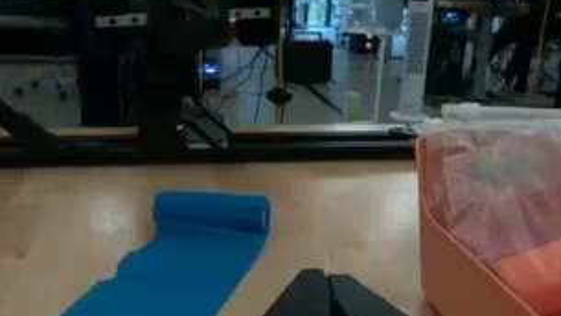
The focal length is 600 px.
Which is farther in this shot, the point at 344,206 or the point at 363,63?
the point at 363,63

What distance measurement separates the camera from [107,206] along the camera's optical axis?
1.988ft

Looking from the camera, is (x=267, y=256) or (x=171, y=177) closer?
(x=267, y=256)

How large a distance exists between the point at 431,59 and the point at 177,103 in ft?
14.353

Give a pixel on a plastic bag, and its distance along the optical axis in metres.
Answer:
(532, 160), 0.433 metres

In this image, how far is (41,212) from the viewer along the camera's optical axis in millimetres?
585

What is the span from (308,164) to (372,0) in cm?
350.2

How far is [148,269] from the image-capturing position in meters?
0.481

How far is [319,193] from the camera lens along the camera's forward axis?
0.662 metres

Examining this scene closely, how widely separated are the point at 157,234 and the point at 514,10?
14.600 feet

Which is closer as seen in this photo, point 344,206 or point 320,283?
point 320,283

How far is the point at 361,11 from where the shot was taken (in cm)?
407.3

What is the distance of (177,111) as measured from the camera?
2.419 ft

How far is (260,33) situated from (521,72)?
4.495m

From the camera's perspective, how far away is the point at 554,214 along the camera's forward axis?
1.397ft

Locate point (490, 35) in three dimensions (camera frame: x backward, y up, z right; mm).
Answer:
(-4728, 950, 1634)

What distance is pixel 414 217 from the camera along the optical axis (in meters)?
0.604

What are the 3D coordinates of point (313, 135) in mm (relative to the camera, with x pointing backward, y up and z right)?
(-836, 31, 45)
